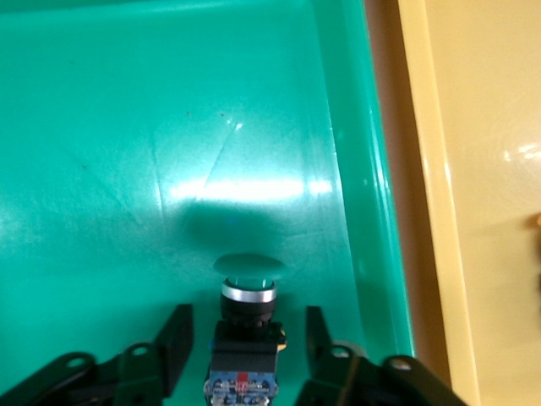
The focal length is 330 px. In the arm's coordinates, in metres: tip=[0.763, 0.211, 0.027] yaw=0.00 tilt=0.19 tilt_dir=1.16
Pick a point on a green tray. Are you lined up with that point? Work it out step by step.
Green tray: pixel (179, 133)
Where the gripper would land: (251, 321)
Error right in the image: about -0.040 m
Error up in the image: about 0.103 m
Image right, in the arm's axes = (cos(yaw), sin(yaw)) = (cos(0.00), sin(0.00)) = (1.000, 0.000)
Image up, in the arm's axes = (-sin(yaw), cos(yaw)) = (0.000, 1.000)
Move = error right * image right + error up * image up = -0.040 * (1.000, 0.000) + 0.103 * (0.000, 1.000) = (-0.040, 0.103) m
New position = tip + move = (0.763, 0.211) + (-0.040, 0.103) = (0.723, 0.314) m
Distance to move = sqrt((-0.040)^2 + 0.103^2) = 0.110 m
Lined up (within 0.02 m)? 0.110 >= 0.02, so no
